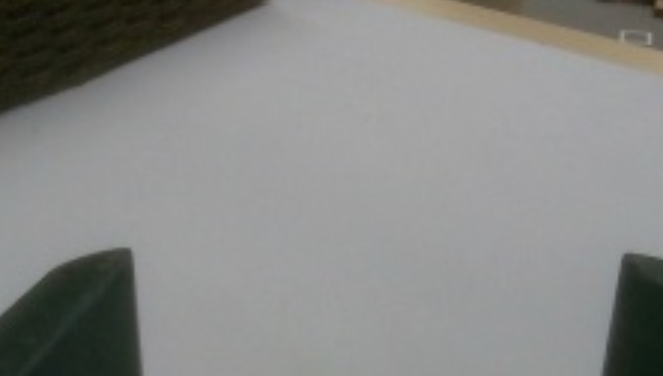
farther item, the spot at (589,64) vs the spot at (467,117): spot at (589,64)
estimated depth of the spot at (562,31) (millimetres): 545
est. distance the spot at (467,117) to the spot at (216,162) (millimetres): 145
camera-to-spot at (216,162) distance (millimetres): 336
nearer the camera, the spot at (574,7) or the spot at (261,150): spot at (261,150)
